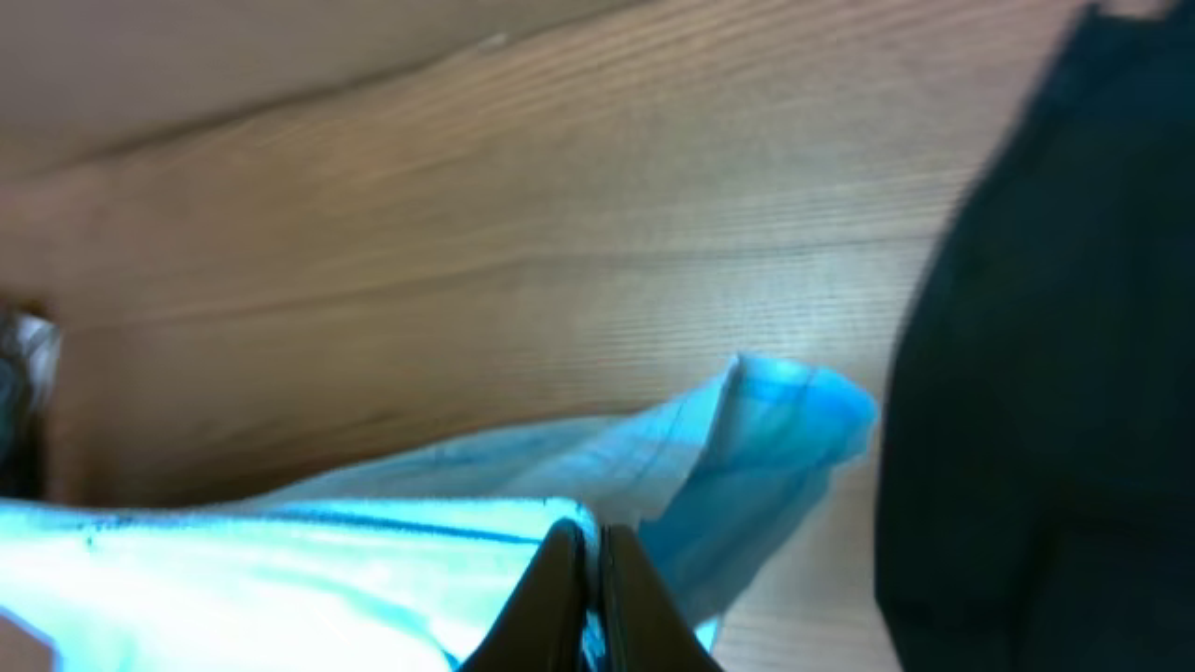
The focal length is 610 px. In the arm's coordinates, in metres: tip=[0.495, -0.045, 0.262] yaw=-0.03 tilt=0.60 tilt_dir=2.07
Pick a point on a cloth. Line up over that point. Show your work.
Cloth: at (1035, 519)
Where the gripper would land: (743, 430)
Error right in the image ≈ 0.138 m
Error up in the image ≈ -0.037 m
Image right, in the arm's axes = (cos(yaw), sin(yaw)) = (cos(-0.03), sin(-0.03)) = (1.000, -0.030)
Image up, in the arm's axes = (-sin(yaw), cos(yaw)) = (0.030, 1.000)
Move = error right × image right + error up × image up = 0.138 × (1.000, -0.030) + (-0.037) × (0.030, 1.000) = (0.137, -0.041) m
New position = tip + move = (0.495, -0.045) + (0.137, -0.041) = (0.632, -0.086) m
Length of the move = √(0.137² + (-0.041)²) = 0.143 m
Lined up before the move (within 0.02 m)? 0.143 ≥ 0.02, so no
